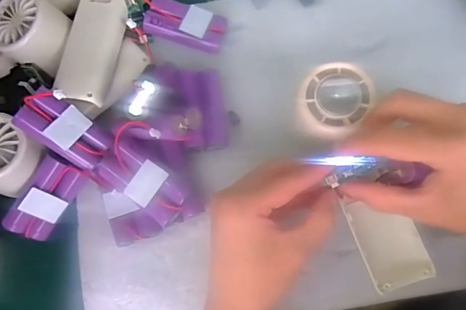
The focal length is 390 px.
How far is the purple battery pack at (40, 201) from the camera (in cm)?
30.5
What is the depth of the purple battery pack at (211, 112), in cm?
31.8
